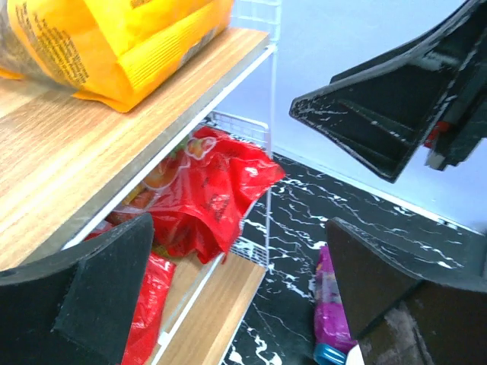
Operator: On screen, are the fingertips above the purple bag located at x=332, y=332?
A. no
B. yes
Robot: B
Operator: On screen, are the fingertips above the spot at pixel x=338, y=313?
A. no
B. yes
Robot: B
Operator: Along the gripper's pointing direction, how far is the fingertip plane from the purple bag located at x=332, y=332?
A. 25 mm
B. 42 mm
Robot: A
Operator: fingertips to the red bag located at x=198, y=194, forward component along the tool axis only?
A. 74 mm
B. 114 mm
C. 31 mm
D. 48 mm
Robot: A
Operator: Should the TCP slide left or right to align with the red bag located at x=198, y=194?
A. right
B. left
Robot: B
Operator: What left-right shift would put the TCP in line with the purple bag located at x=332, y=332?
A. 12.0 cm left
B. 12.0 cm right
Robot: B
